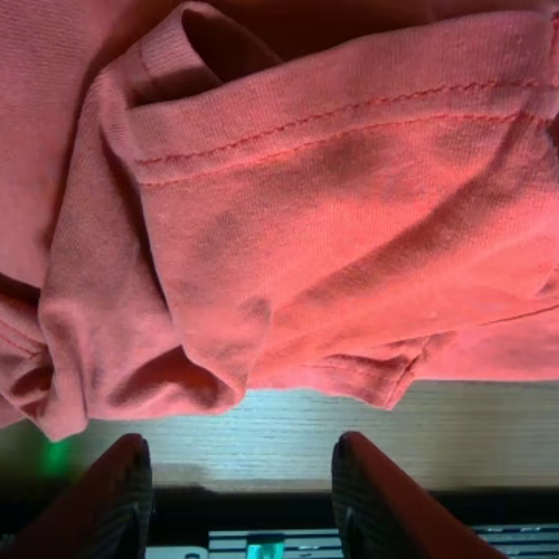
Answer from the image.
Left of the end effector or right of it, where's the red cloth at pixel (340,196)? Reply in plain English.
The answer is right.
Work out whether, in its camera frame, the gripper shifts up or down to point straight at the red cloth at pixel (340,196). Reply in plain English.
I'd say up.
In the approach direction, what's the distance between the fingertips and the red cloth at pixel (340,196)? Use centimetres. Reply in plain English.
Approx. 6.2 centimetres.
